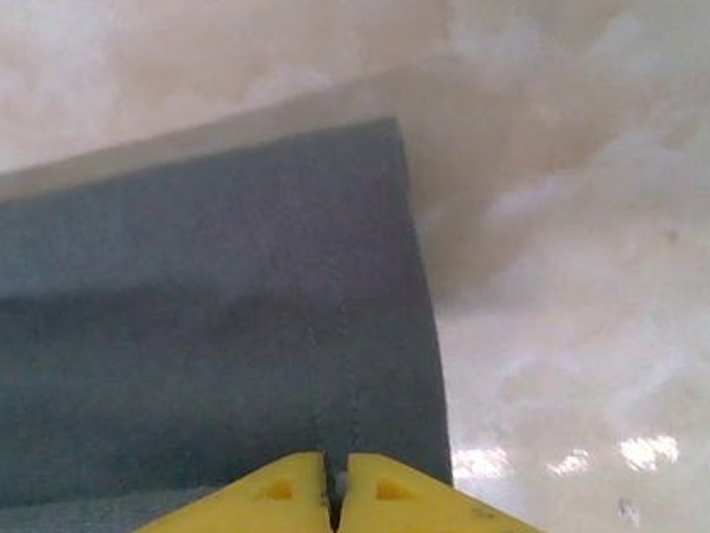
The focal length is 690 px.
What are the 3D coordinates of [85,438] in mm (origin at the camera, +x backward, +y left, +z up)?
(-151, 60, -38)

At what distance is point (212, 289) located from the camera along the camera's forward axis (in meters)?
0.144

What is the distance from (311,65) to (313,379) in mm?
63

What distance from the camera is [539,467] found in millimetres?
148

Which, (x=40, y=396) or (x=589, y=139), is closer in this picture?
(x=589, y=139)

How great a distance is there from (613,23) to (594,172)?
2.8 cm

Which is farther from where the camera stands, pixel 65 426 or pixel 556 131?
pixel 65 426

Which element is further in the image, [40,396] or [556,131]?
[40,396]

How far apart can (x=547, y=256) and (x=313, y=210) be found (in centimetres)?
4.8

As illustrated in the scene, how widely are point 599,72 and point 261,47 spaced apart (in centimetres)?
6.5

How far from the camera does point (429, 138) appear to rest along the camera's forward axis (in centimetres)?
13.4

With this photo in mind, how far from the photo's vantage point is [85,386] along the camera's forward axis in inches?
5.91

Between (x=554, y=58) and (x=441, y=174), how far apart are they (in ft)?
0.099

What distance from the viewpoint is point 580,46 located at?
0.415ft

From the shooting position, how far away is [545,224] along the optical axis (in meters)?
0.135

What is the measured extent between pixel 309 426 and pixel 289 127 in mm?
61

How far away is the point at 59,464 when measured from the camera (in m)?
0.153

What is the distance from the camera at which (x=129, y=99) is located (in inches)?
5.44

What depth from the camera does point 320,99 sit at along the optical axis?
0.440 feet

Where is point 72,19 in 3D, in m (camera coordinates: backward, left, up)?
(-0.136, 0.058, 0.051)

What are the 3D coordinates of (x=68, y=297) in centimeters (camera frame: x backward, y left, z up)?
(-14.9, 6.3, -0.7)
